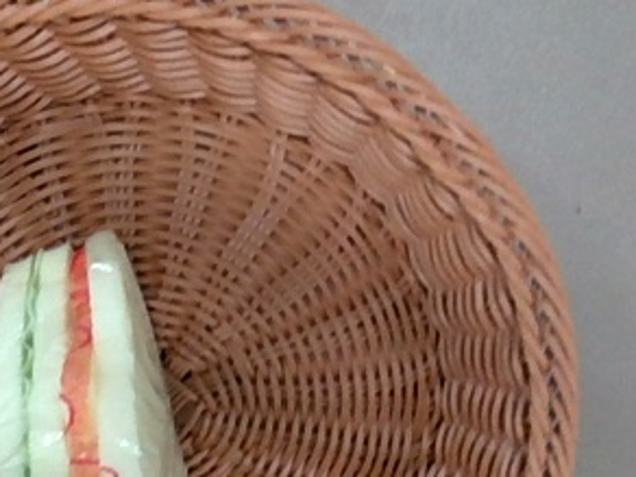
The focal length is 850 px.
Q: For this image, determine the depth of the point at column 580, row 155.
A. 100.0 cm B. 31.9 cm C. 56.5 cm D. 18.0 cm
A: B. 31.9 cm
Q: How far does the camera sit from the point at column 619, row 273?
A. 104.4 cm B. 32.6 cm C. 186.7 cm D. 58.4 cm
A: B. 32.6 cm
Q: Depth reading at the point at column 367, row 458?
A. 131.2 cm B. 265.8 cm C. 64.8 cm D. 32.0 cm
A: D. 32.0 cm
